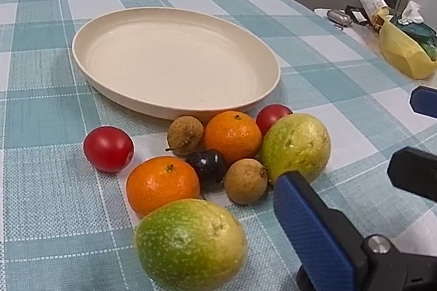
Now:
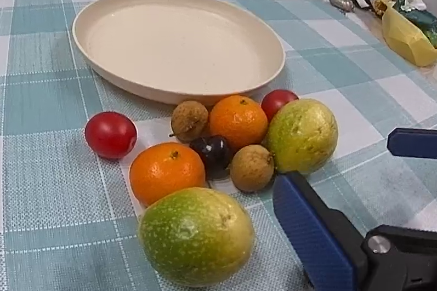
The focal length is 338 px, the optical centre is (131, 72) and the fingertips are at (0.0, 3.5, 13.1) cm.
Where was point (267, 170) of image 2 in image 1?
[260, 183]
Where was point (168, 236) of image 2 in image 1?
[162, 245]
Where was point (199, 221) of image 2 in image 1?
[192, 230]
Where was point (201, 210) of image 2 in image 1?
[194, 219]
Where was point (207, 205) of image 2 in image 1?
[200, 215]
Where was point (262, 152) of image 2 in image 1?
[256, 166]
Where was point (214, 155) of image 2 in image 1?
[208, 169]
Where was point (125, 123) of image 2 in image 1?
[123, 137]
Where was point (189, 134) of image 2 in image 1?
[185, 149]
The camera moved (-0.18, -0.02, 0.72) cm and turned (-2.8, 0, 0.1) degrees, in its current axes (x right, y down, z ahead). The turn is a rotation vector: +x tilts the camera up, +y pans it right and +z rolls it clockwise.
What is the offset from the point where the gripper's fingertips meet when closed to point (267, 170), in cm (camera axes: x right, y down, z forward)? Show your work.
In image 1: (260, 183)
Lens distortion: too large to triangulate
Estimated depth ≈ 17.9 cm
Right of the camera ≈ 7.9 cm
Down from the camera ≈ 5.7 cm
Offset = (right, down, depth) − fingertips = (7.9, 5.7, 17.9) − (0.0, 3.5, 13.1) = (7.9, 2.2, 4.8) cm
If I closed now, would that point be between the fingertips? no
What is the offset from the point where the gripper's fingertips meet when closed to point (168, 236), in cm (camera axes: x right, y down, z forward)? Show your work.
In image 1: (162, 245)
Lens distortion: too large to triangulate
Estimated depth ≈ 12.5 cm
Right of the camera ≈ 1.5 cm
Down from the camera ≈ 6.7 cm
Offset = (right, down, depth) − fingertips = (1.5, 6.7, 12.5) − (0.0, 3.5, 13.1) = (1.5, 3.2, -0.6) cm
If I closed now, would that point be between the fingertips? no
